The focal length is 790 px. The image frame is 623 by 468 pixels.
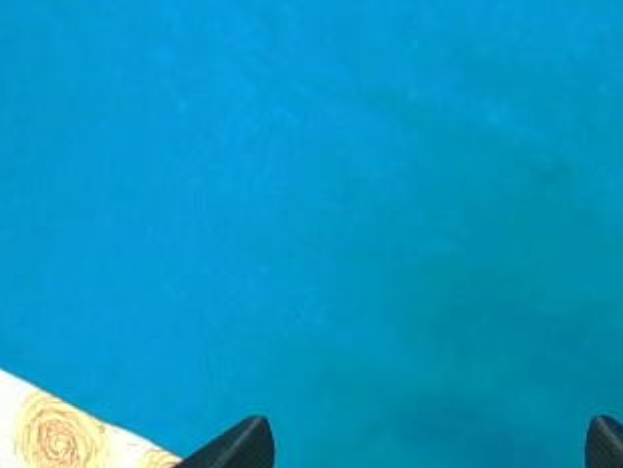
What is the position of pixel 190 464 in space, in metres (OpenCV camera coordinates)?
(-0.018, 0.034, 0.118)

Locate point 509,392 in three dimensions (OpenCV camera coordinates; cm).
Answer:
(5.3, 4.2, 20.4)

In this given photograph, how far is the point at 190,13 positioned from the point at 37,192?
0.244ft

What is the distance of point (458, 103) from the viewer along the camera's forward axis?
21.1cm

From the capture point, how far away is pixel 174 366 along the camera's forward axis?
24.6cm

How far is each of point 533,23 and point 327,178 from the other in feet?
0.224

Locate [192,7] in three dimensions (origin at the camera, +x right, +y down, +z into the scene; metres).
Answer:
(-0.032, -0.063, 0.241)

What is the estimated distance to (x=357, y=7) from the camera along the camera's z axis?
0.222m

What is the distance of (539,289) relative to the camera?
201 millimetres

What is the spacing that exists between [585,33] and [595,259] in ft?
0.185

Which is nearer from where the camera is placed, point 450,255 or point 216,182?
point 450,255

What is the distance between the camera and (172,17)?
243 millimetres

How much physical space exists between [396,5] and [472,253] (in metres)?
0.069

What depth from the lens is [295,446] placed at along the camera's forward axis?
0.230 metres

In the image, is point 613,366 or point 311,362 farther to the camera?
point 311,362

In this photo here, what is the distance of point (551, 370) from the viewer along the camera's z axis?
20.0 centimetres

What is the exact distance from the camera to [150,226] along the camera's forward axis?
0.248 m

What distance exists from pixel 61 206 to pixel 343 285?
9.5 cm

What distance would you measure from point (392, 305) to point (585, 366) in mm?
55

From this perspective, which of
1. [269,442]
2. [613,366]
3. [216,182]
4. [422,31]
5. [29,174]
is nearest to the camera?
[269,442]

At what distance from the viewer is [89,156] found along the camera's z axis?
0.838 feet

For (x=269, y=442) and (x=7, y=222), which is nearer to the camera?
(x=269, y=442)

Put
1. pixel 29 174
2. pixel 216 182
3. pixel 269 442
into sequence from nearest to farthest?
1. pixel 269 442
2. pixel 216 182
3. pixel 29 174
